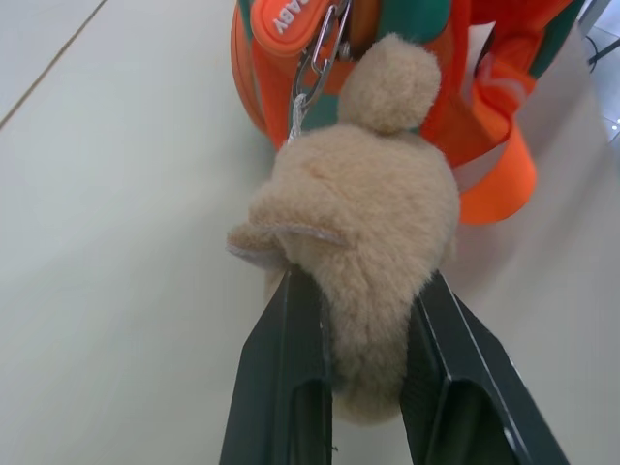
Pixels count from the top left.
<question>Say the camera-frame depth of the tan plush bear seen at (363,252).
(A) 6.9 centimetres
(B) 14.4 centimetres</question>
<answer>A</answer>
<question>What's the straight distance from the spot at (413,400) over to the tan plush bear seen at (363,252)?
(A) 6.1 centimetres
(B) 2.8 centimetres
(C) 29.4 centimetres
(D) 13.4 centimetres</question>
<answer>B</answer>
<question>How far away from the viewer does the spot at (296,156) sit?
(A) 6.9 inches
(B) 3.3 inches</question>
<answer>B</answer>
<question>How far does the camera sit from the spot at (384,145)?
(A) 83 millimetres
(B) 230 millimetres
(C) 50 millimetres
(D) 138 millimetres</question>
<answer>A</answer>
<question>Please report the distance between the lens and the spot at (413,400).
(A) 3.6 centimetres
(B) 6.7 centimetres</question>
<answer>B</answer>
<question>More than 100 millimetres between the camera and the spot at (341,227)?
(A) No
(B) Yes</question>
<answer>A</answer>
